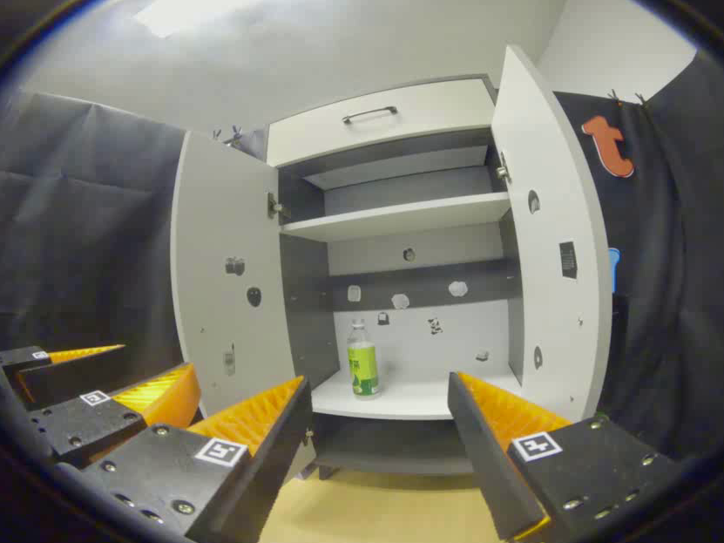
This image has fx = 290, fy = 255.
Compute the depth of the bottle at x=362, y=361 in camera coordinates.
Approx. 24.3 inches

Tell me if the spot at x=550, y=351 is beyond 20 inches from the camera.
No

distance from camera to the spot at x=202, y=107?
Approx. 48.9 inches

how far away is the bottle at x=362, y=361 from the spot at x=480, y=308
Approx. 14.5 inches

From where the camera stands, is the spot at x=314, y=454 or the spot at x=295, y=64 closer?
The spot at x=314, y=454

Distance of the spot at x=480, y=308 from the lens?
Approx. 28.5 inches

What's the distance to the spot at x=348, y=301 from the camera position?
Approx. 33.2 inches

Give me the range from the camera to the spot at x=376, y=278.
Approx. 32.0 inches

